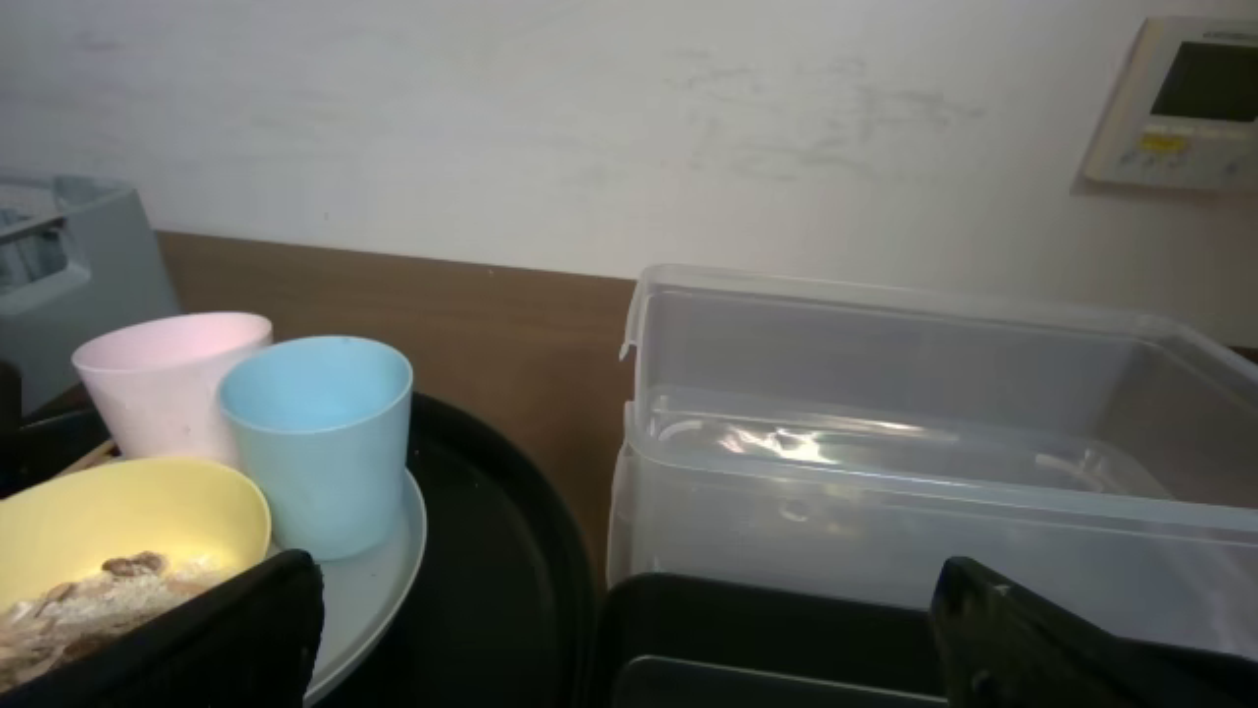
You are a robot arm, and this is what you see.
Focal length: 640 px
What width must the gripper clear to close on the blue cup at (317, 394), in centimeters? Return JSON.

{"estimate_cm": 7.0}

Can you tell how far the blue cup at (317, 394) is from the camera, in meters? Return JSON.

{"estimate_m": 0.296}

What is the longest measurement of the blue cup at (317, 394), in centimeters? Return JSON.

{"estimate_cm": 9.8}

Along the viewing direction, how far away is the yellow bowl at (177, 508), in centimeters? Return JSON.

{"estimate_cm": 27.1}

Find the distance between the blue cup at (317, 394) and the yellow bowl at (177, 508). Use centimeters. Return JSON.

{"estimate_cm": 7.2}

